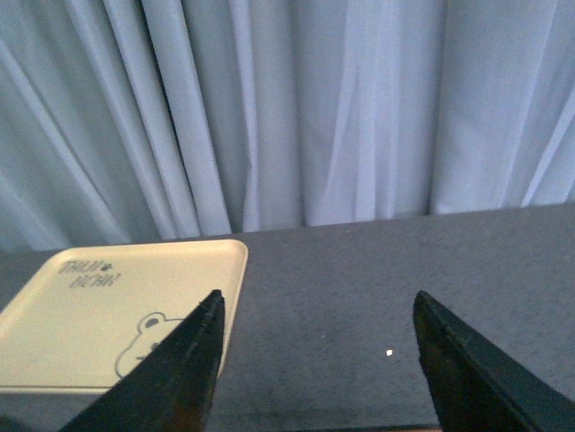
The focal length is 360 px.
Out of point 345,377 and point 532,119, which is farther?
point 532,119

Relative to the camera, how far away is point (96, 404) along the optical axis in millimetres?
61

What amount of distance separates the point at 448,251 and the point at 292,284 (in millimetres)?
205

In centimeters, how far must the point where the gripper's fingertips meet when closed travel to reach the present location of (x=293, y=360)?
28.4

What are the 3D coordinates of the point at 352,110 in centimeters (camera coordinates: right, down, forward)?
(7.5, -12.7, 41.3)

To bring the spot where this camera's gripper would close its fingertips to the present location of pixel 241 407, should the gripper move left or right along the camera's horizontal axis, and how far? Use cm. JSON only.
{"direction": "left", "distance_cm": 5.1}

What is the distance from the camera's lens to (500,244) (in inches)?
17.89

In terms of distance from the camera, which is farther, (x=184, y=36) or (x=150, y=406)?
(x=184, y=36)

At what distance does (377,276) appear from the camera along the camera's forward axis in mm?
439

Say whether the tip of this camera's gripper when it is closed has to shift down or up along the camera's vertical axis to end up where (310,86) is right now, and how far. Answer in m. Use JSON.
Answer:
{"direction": "up", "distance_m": 0.175}

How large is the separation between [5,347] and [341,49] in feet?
1.67

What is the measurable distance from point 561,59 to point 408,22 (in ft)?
0.54

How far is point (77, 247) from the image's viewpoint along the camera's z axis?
555 mm

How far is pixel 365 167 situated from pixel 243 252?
20.2cm

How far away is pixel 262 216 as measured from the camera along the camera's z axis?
1.766 ft

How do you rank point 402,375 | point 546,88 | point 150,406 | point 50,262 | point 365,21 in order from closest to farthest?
point 150,406 → point 402,375 → point 365,21 → point 546,88 → point 50,262

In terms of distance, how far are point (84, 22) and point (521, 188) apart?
1.871 ft

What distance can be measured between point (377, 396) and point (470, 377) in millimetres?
280

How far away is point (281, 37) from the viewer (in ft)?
1.30

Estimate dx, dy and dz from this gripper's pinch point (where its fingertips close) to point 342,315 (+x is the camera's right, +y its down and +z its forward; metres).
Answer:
(0.053, 0.083, 0.297)

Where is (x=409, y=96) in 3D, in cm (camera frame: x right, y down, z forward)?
(15.0, -15.2, 43.9)

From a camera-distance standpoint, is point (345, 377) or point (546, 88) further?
point (546, 88)

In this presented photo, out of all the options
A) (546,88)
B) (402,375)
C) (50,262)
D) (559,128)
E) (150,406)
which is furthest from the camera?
(50,262)

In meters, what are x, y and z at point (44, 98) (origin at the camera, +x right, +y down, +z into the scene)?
(-0.297, -0.148, 0.433)

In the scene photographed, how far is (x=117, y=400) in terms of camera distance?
62 mm

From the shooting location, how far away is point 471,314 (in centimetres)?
37.6

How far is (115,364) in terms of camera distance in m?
0.38
